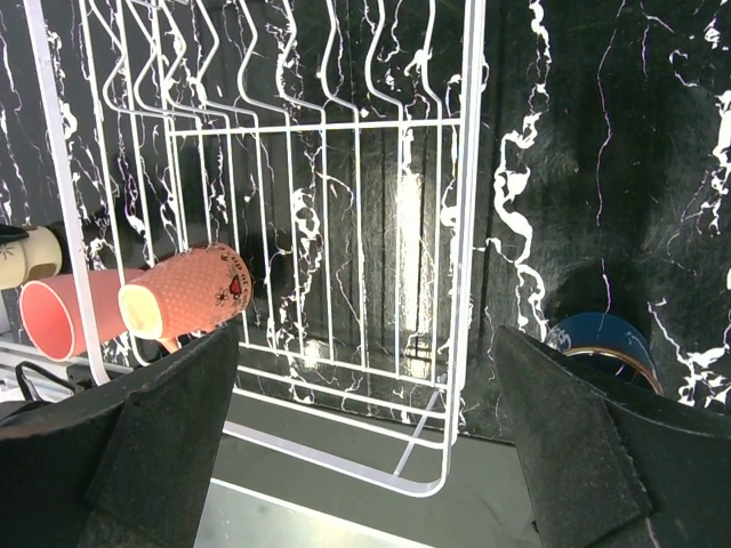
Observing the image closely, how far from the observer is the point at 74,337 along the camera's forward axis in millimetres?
391

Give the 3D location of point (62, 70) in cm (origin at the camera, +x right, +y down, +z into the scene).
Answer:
(-32.7, -22.2, 46.9)

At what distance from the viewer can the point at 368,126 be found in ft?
1.072

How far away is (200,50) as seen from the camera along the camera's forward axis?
0.387 metres

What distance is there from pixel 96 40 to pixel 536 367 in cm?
52.0

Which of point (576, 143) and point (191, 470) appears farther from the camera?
point (576, 143)

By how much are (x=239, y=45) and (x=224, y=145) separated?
3.31 inches

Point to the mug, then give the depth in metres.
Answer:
(189, 291), 0.333 metres

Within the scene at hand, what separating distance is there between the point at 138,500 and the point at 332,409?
13.48 inches

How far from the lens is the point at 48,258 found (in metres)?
0.533

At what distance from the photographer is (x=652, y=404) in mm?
81

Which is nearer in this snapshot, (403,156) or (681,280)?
(681,280)

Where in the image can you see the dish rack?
(466,228)

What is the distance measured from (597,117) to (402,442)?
29.2cm

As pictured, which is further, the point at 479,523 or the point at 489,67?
the point at 479,523

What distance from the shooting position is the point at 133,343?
0.509 meters

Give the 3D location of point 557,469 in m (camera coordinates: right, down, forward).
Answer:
(0.042, 0.043, 0.100)

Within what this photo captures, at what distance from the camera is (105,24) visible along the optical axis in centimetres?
42.5

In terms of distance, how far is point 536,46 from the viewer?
27.7 centimetres
